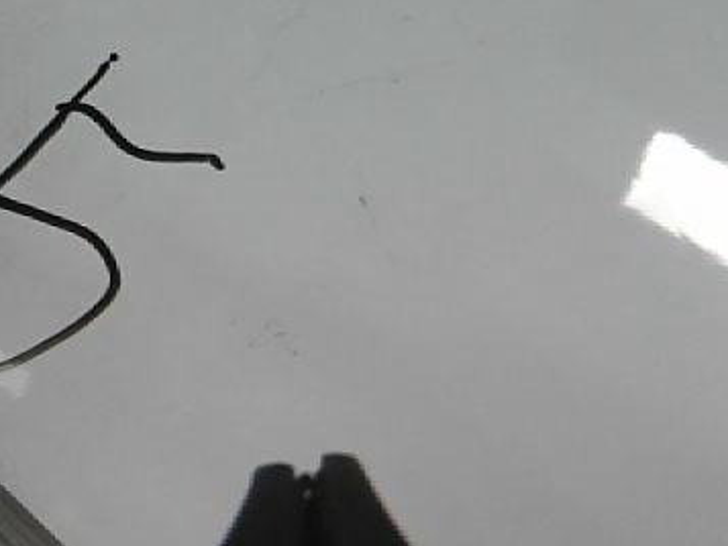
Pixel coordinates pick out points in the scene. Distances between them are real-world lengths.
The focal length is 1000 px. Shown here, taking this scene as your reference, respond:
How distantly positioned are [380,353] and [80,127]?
0.441 feet

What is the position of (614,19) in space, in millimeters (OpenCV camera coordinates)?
(81, -82, 327)

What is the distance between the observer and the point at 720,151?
30.9 cm

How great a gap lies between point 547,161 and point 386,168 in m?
0.051

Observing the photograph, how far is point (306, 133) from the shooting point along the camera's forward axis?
1.092 ft

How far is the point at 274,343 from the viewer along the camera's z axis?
1.029 feet

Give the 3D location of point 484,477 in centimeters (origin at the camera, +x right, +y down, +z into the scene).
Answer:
(3.5, 6.0, 29.3)

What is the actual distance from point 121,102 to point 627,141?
0.171 meters

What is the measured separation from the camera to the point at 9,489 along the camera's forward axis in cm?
31.0

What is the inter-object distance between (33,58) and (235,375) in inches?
5.64

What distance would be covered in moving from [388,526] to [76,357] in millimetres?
244

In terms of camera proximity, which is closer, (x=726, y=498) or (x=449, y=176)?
(x=726, y=498)

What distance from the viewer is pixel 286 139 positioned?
1.093 feet

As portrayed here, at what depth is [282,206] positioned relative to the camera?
32.6cm

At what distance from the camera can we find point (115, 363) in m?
0.319

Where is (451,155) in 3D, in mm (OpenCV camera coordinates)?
(28, -38, 323)

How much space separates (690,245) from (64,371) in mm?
199

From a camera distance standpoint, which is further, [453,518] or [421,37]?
[421,37]

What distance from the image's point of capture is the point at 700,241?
11.92 inches

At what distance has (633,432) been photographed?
0.952 ft

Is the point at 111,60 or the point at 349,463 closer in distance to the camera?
the point at 349,463
